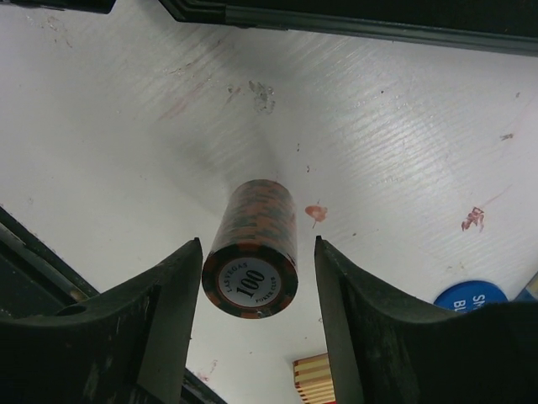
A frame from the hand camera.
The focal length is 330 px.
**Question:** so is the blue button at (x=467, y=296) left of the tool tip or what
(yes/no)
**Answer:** no

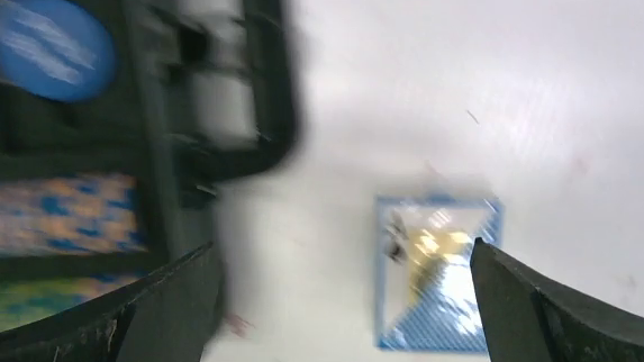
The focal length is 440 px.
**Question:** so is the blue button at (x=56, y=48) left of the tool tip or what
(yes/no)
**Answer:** yes

